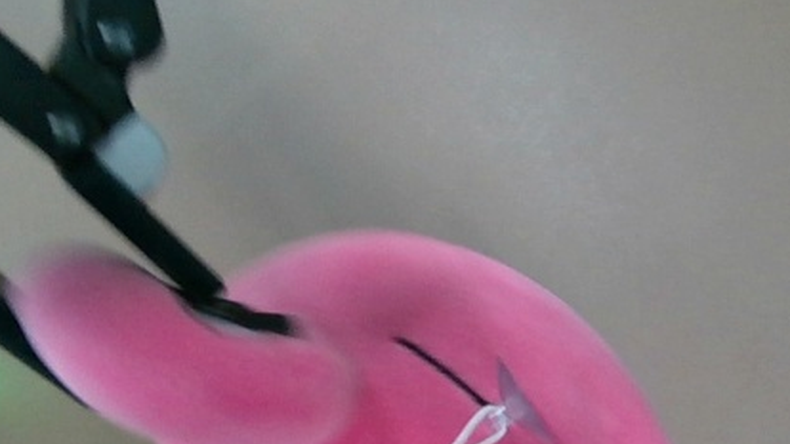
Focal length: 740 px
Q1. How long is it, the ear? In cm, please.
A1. 7.5cm.

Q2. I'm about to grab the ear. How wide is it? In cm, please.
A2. 2.7cm.

